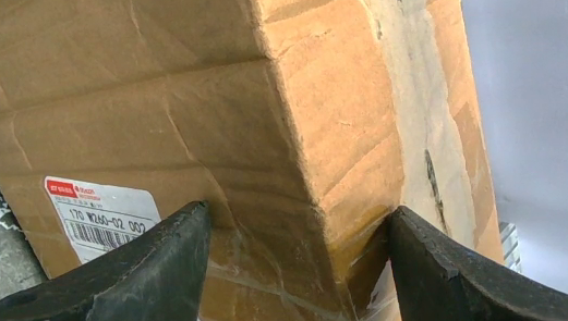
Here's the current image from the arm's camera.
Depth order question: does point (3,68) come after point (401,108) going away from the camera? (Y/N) Y
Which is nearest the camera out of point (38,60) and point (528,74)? point (38,60)
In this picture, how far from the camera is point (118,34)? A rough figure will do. 14 centimetres
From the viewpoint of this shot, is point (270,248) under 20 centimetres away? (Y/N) Y
